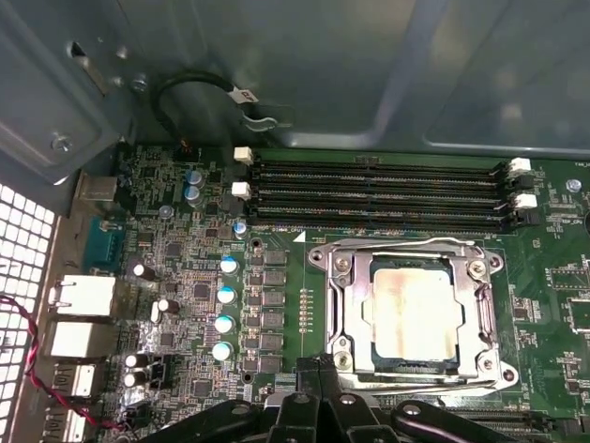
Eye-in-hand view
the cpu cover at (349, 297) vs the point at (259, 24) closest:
The point at (259, 24)
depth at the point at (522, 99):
16.9 cm
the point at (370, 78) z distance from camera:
16.1 cm
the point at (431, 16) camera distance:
12.9 cm
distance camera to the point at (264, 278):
18.5 cm
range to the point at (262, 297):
18.6 cm
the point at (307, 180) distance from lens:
20.5 cm
